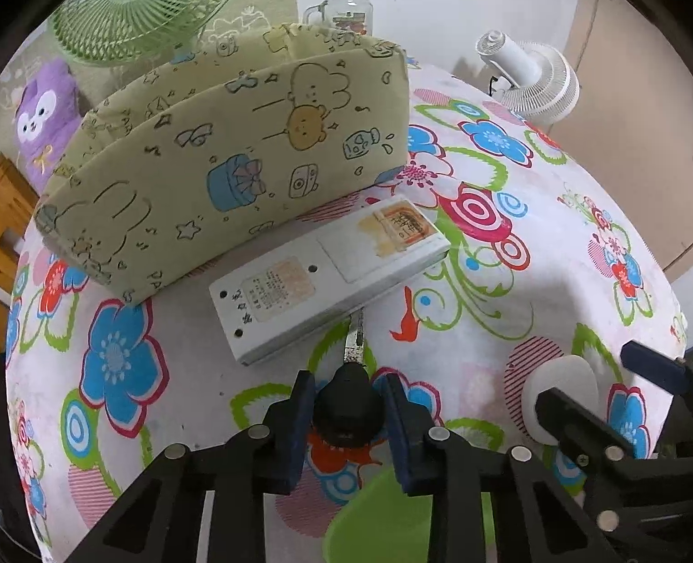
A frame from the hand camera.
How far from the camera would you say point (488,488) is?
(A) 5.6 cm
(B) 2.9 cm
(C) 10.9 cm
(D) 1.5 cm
(A) 5.6 cm
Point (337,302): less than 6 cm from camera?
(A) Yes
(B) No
(B) No
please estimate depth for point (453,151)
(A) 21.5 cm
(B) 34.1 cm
(A) 21.5 cm
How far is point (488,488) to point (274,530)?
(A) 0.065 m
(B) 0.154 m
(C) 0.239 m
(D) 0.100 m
(D) 0.100 m
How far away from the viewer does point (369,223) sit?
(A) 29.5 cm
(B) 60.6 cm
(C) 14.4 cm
(C) 14.4 cm
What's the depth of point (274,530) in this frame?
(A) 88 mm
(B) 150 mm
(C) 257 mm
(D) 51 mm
(A) 88 mm
